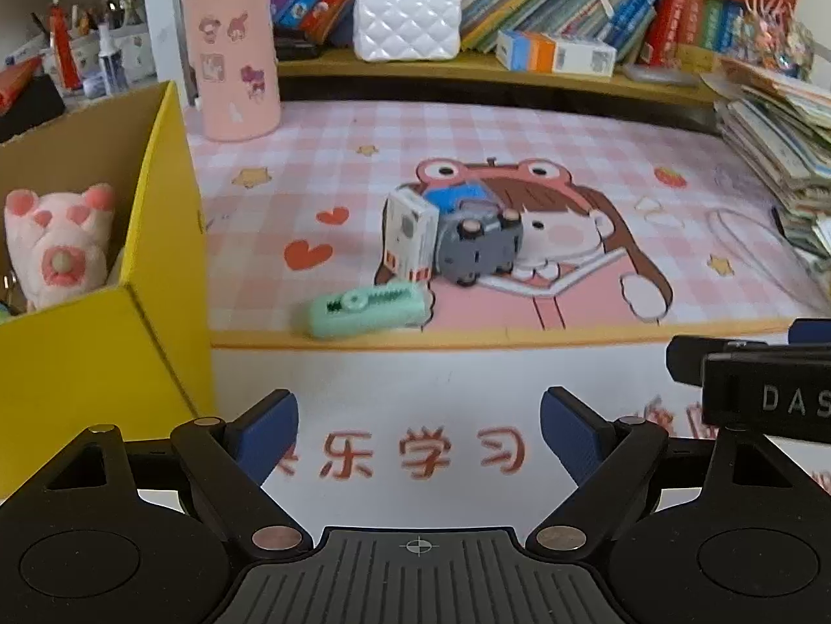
Q1. When you look at this photo, can you tell me which of the two, the white quilted purse near (407,23) or the mint green correction tape near (368,312), is positioned farther away from the camera that took it?
A1. The white quilted purse.

Q2. When you look at this photo, can you tell me which of the two, the pink plush toy near (63,242) or the pink cylinder holder near (234,57), is positioned farther away from the camera that took it?
A2. The pink cylinder holder.

Q3. When you look at this photo, can you tell me which of the two, the yellow cardboard box near (113,323) or the small white box near (410,236), is positioned farther away from the camera that took it?
A3. The small white box.

Q4. Width across the mint green correction tape near (368,312), please.
A4. About 2.7 cm.

